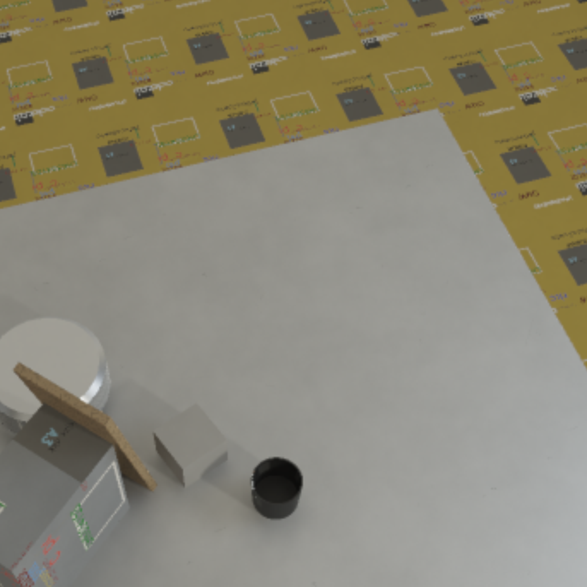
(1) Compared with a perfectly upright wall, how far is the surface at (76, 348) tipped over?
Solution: 90 deg.
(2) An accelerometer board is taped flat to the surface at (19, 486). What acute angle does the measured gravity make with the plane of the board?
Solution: 90 deg.
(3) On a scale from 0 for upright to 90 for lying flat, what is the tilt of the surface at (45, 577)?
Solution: 0 deg.
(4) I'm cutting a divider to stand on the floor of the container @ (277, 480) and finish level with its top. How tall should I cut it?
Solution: 24 millimeters.
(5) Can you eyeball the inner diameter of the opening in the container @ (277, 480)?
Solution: 31 millimeters.
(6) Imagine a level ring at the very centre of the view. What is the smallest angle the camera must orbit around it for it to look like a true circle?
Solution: 36 deg.
